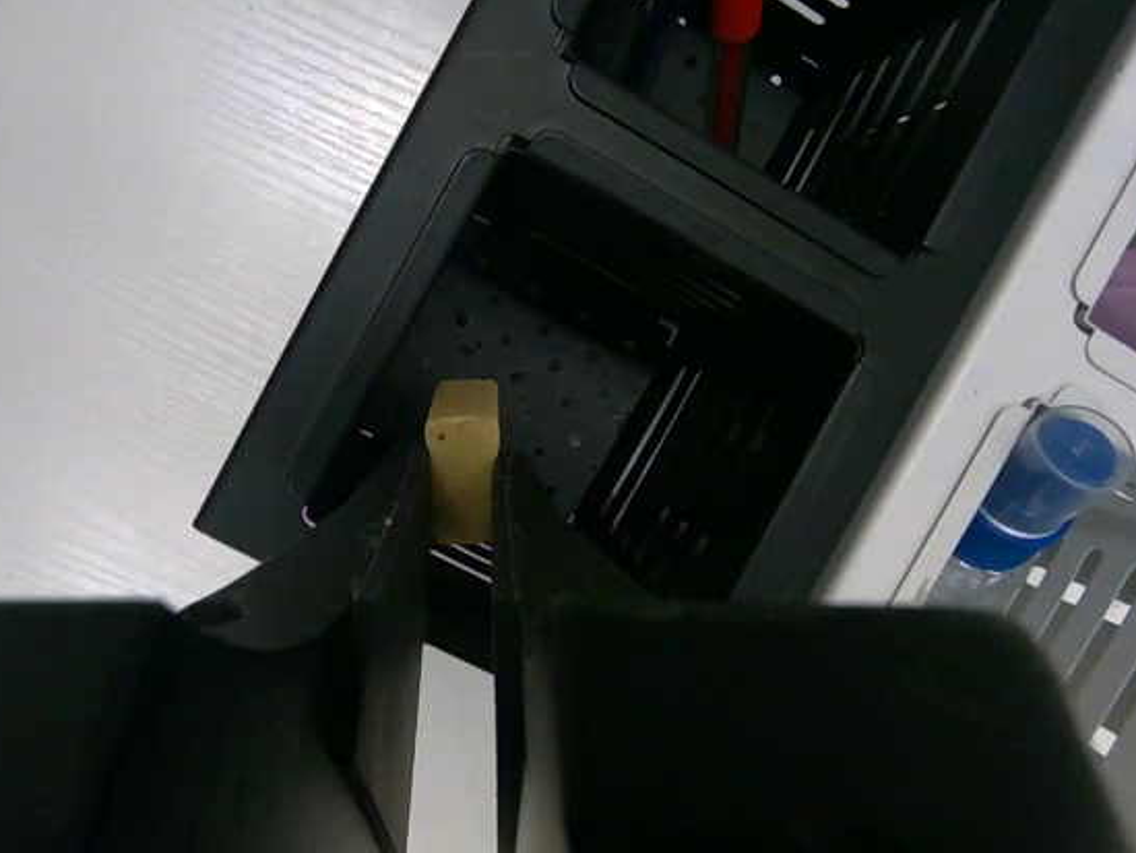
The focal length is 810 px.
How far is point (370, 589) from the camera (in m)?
0.082
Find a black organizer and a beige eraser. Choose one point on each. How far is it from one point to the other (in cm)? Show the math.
Black organizer: at (771, 399), depth ≈ 16.9 cm
Beige eraser: at (463, 438), depth ≈ 14.1 cm
Gap across the image ≈ 6.4 cm
Depth gap = 16.9 − 14.1 = 2.8 cm
Straight-line distance = √(gap across the image² + depth gap²) = √(6.4² + 2.8²) = 7.0 cm
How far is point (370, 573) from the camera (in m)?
0.087
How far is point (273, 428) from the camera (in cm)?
13.9
